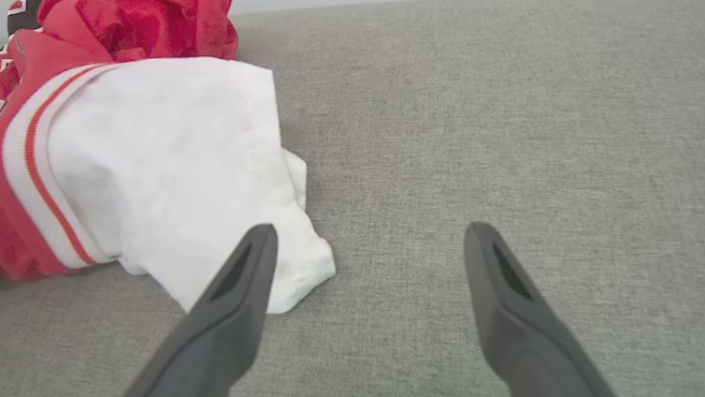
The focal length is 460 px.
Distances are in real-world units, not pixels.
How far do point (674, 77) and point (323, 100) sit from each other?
0.20 m

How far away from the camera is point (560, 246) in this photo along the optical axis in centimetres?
19.5

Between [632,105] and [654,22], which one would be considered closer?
[632,105]

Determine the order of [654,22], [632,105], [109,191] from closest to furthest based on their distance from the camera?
[109,191] → [632,105] → [654,22]

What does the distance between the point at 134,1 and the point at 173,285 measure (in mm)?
165

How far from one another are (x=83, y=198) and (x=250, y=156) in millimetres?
67

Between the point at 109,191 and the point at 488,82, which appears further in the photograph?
the point at 488,82

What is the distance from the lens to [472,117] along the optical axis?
0.808ft

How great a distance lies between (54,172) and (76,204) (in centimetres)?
1.5

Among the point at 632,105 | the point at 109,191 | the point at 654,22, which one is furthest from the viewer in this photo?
the point at 654,22

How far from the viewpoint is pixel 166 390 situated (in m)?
0.07

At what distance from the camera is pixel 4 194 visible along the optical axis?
0.592 ft

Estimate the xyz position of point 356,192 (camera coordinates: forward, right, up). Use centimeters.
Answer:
(22.6, 0.2, 0.3)

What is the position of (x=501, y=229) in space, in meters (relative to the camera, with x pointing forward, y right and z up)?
(0.203, 0.065, -0.013)

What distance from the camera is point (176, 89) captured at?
18.6 centimetres

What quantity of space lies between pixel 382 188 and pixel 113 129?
0.12 m

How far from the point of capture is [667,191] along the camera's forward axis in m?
0.20

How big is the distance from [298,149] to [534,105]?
0.424 feet

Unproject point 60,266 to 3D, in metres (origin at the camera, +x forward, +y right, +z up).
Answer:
(0.201, -0.124, -0.029)

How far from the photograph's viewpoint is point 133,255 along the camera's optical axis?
19.1cm

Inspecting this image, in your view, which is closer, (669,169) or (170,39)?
(669,169)

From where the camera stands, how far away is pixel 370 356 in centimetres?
18.1

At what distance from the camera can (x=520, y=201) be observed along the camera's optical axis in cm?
20.9
